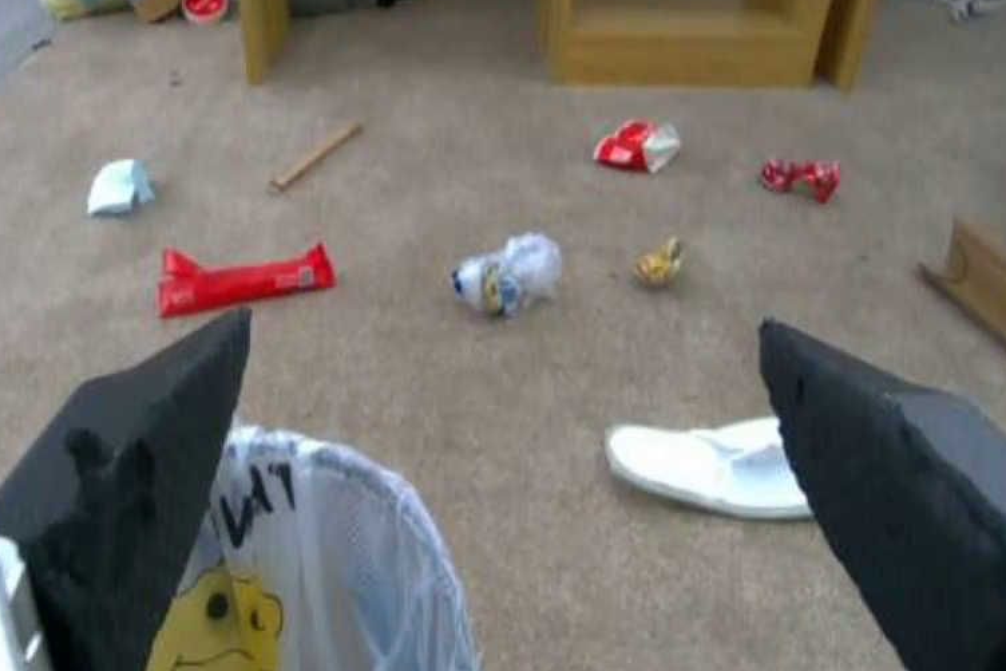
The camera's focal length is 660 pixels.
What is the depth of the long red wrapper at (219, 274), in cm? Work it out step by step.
Physical size ≈ 22.3 cm
Edge pixels: (160, 284), (327, 256)
Apparent size = √((327 - 160)² + (284 - 256)²) = 169 px
Depth = focal length × physical size / apparent size = 660 × 22.3 / 169 = 87.1 cm
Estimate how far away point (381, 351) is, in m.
0.832
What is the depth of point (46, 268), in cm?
94.5
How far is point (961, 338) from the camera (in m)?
0.858
